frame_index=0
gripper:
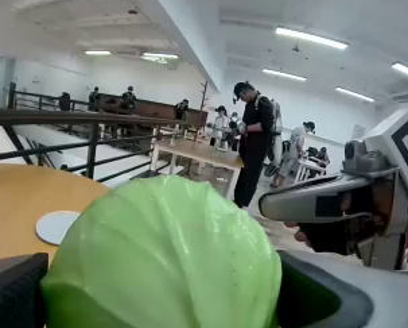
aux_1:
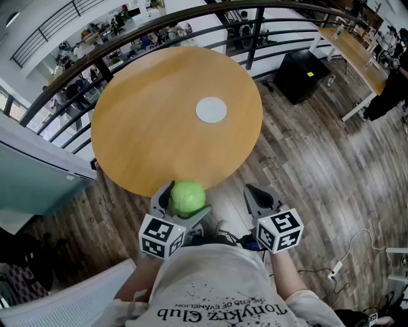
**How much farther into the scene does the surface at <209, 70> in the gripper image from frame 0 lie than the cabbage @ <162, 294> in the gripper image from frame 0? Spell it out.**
Four hundred forty-nine centimetres.

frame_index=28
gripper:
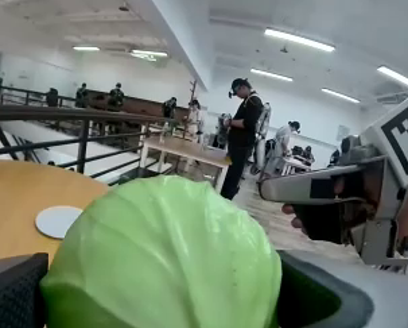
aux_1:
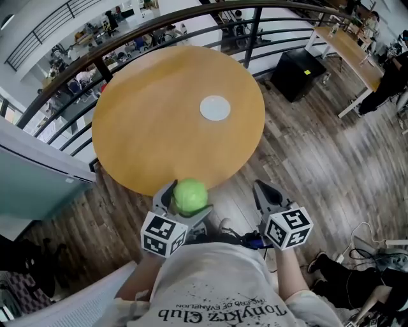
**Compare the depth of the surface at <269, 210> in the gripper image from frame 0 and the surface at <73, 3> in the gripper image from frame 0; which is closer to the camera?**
The surface at <269, 210> in the gripper image from frame 0.

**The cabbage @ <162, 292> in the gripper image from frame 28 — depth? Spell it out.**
Five centimetres.

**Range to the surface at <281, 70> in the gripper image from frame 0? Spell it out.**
Six hundred thirty-one centimetres.

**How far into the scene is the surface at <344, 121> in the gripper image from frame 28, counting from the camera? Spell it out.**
Seven hundred twenty-one centimetres.

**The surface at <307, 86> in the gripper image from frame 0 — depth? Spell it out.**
Six hundred seventy-seven centimetres.

